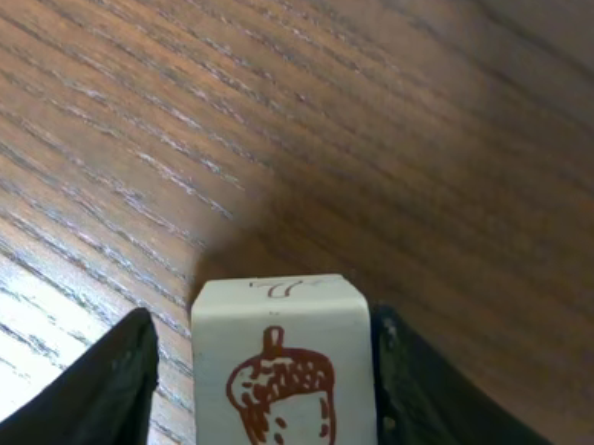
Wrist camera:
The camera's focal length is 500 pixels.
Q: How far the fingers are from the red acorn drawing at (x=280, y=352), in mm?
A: Approximately 8 mm.
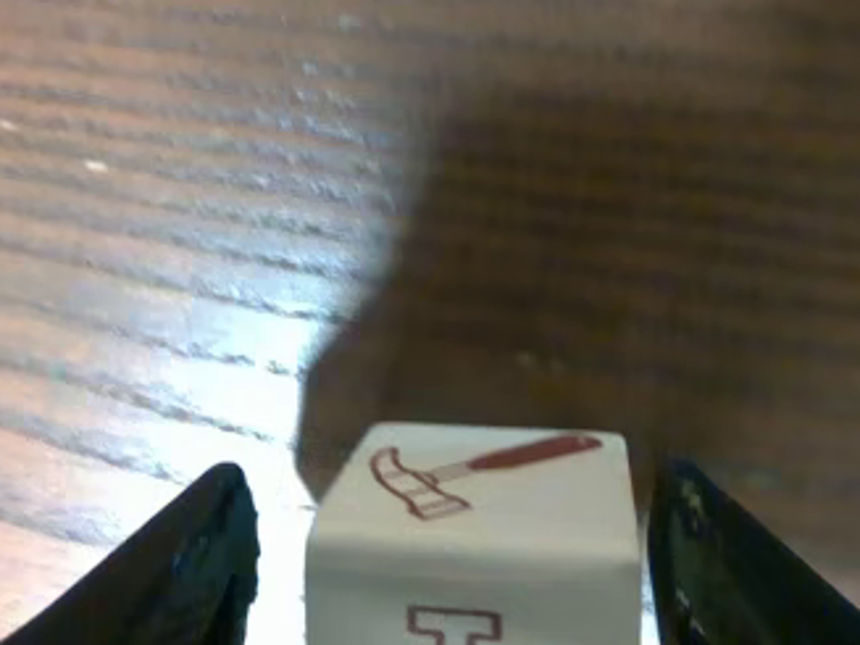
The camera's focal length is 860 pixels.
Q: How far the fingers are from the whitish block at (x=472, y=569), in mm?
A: Approximately 18 mm.
